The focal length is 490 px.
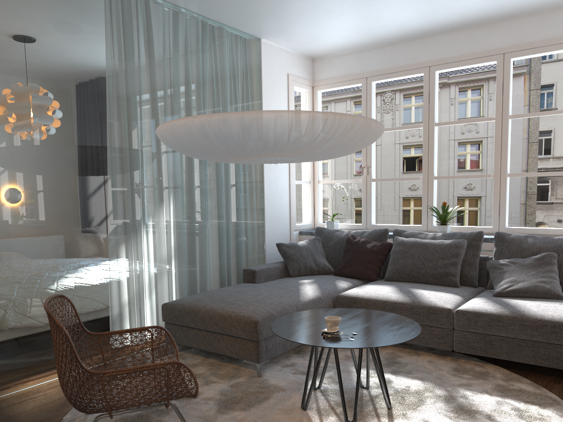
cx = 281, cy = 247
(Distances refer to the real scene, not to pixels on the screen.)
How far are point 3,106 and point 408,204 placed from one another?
62.1 m

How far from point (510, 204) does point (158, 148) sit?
5726 centimetres

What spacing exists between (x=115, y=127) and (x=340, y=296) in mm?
2159

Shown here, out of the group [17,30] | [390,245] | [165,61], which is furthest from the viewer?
[390,245]

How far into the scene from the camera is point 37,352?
3196 mm

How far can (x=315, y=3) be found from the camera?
13.2ft

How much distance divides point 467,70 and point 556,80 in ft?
31.0

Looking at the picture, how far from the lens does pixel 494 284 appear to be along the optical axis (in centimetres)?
377

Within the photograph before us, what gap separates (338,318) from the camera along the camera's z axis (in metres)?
2.69

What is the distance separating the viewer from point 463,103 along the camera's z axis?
5713cm

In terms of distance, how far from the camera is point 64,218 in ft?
10.8

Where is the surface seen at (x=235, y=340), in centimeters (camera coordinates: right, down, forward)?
(-32, 64, 334)

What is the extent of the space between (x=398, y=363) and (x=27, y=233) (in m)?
2.65

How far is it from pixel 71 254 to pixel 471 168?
195 ft

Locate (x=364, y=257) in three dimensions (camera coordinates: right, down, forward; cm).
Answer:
(77, 9, 453)

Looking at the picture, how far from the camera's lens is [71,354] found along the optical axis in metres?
2.15

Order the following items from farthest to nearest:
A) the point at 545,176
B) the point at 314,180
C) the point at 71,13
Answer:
the point at 545,176, the point at 314,180, the point at 71,13

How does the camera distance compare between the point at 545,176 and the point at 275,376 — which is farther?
the point at 545,176

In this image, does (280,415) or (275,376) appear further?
(275,376)

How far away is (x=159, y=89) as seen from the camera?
3.89 m

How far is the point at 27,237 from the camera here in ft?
10.2

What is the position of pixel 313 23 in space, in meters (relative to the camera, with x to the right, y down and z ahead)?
(0.29, -2.06, 4.47)

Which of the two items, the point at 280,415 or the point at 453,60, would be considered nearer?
the point at 280,415
